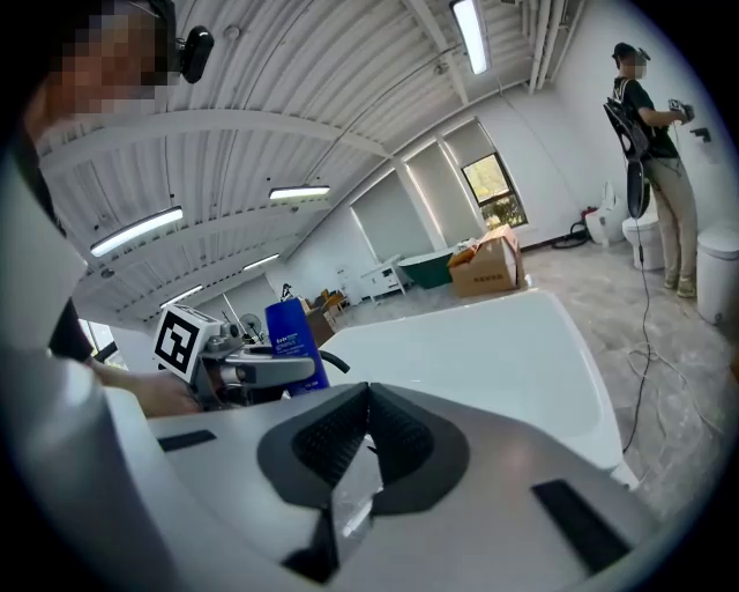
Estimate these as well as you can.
Please compute the straight-line distance between the spot at pixel (321, 281) and the bottle located at (285, 335).

18.0 feet

How far into the scene is the bottle located at (285, 335), counting from the camera?

0.7 feet

Which of the spot at pixel (477, 167) and the spot at pixel (282, 206) is the camera farther from?

the spot at pixel (282, 206)

How far from the camera would you say the spot at pixel (411, 150) is?

9.5 feet

Pick the farther one: the spot at pixel (321, 281) or the spot at pixel (365, 335).

the spot at pixel (321, 281)

